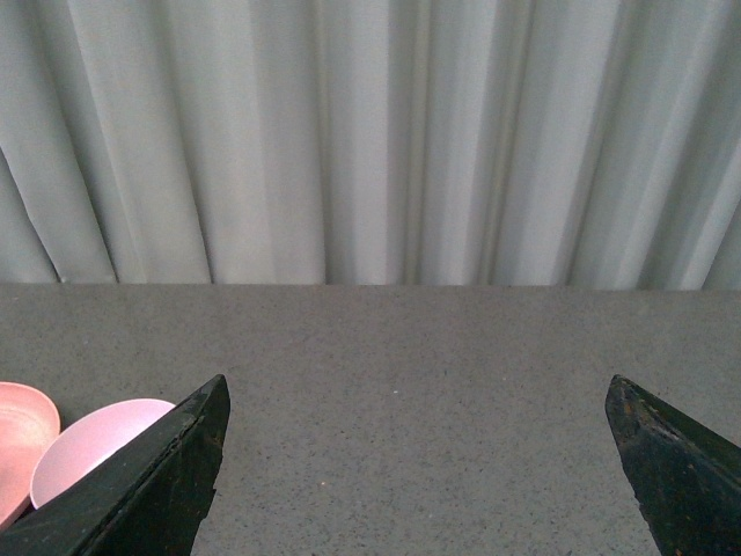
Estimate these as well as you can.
Is the plate located at x=104, y=431 inside 80 cm of the manipulator's finger tips?
a: No
b: Yes
Answer:
b: Yes
